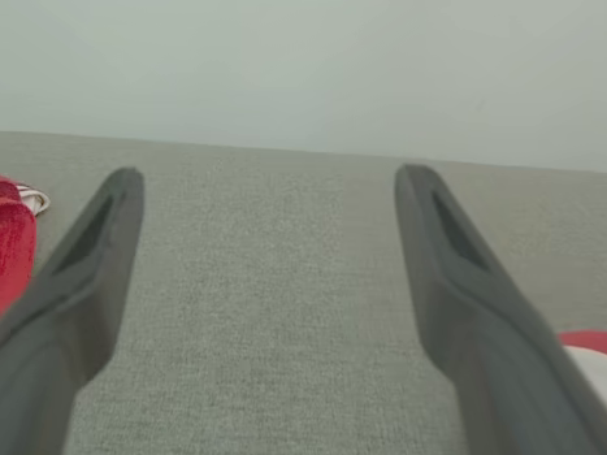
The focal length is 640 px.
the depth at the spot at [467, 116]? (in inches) 26.7
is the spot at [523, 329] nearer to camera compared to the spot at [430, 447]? Yes
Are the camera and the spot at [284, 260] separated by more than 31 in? No
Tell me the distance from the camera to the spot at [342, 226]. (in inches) 15.4
